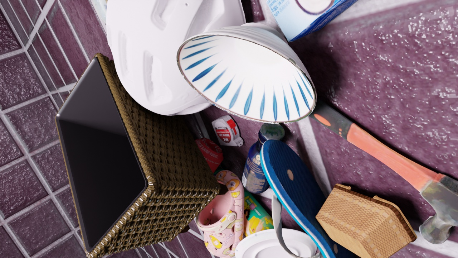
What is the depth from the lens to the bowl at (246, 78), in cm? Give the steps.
Edge pixels: (181, 72), (308, 73)
True size across the line of sight ~ 16.0 cm
Size in pixels = sqrt((308 - 181)**2 + (73 - 72)**2) = 127 px
Focal length ~ 330 px
Depth = focal length * true size / size in pixels = 330 * 16.0 / 127 = 41.6 cm
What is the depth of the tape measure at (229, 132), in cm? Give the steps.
Edge pixels: (224, 115), (236, 146)
True size across the line of sight ~ 6.5 cm
Size in pixels = sqrt((236 - 224)**2 + (146 - 115)**2) = 33 px
Depth = focal length * true size / size in pixels = 330 * 6.5 / 33 = 65.0 cm
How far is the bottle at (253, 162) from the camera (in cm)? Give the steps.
Edge pixels: (273, 123), (251, 192)
True size across the line of sight ~ 12.5 cm
Size in pixels = sqrt((273 - 251)**2 + (192 - 123)**2) = 72 px
Depth = focal length * true size / size in pixels = 330 * 12.5 / 72 = 57.3 cm
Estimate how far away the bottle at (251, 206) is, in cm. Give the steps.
Edge pixels: (219, 167), (250, 234)
True size across the line of sight ~ 16.0 cm
Size in pixels = sqrt((250 - 219)**2 + (234 - 167)**2) = 74 px
Depth = focal length * true size / size in pixels = 330 * 16.0 / 74 = 71.4 cm
